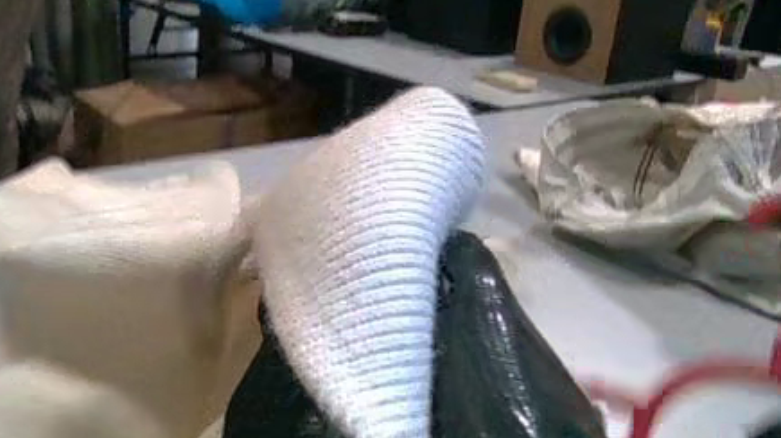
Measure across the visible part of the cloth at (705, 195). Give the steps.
Actual size ~ 16.0 cm
Edges: (674, 270), (741, 109)
Apparent size = sqrt((741 - 674)**2 + (270 - 109)**2) = 174 px
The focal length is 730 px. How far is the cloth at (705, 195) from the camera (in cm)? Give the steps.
Distance from the camera = focal length * actual size / apparent size = 730 * 16.0 / 174 = 67.1 cm
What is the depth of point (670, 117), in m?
0.667
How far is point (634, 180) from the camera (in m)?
0.700
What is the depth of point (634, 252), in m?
0.648
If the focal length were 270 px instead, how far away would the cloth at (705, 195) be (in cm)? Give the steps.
Distance from the camera = focal length * actual size / apparent size = 270 * 16.0 / 174 = 24.8 cm
